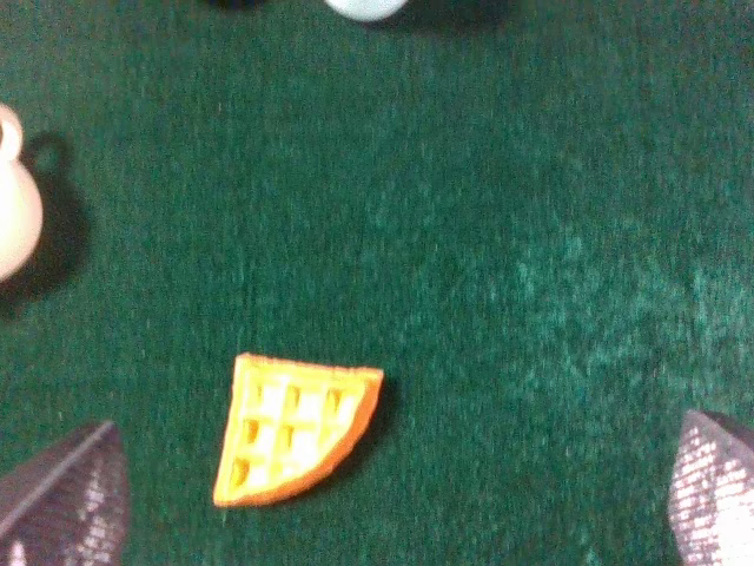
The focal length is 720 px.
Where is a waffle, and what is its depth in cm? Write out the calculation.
Location: (299, 415)
Edges: (287, 496), (309, 365)
Apparent size = √((309 − 287)² + (496 − 365)²) = 133 px
True size ≈ 7.4 cm
Distance = focal length × true size / apparent size = 720 × 7.4 / 133 = 40.1 cm
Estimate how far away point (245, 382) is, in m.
0.41
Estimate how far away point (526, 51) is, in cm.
47.8
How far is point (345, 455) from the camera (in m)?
0.43
